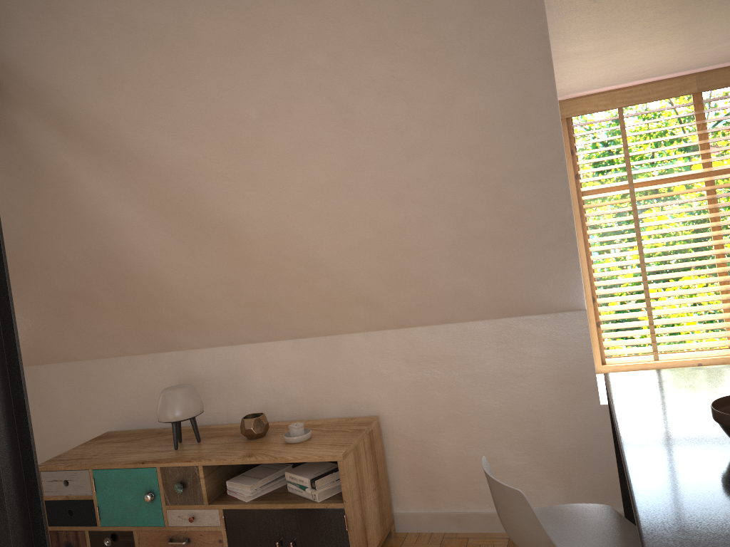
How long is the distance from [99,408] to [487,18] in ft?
11.0

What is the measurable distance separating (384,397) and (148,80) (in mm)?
2017

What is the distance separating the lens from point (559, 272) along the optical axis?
2.80 m

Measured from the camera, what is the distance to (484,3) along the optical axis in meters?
1.80

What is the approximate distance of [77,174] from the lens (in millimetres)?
2545

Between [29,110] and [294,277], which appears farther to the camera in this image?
[294,277]

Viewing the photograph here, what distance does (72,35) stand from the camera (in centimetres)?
201

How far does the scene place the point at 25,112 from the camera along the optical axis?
229 centimetres

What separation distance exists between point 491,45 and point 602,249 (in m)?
1.95

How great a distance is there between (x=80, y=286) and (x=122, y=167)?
3.44 feet

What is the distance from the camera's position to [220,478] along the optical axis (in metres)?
3.17

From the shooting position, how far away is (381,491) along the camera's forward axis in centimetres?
323

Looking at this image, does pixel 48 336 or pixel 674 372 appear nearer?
pixel 674 372

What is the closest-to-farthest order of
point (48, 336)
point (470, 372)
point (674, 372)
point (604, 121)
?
point (674, 372)
point (470, 372)
point (604, 121)
point (48, 336)

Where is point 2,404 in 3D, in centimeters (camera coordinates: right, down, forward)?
(-118, 52, 205)

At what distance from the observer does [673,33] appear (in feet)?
8.17

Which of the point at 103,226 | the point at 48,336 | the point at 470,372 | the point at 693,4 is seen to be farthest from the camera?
the point at 48,336

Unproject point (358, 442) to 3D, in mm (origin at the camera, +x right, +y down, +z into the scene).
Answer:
(-32, 937, 3018)

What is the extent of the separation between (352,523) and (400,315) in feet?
3.28

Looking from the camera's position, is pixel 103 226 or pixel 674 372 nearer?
pixel 674 372

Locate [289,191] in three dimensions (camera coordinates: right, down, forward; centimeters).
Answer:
(-30, -22, 252)

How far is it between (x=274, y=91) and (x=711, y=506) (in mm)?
1678

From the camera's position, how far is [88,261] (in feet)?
9.98
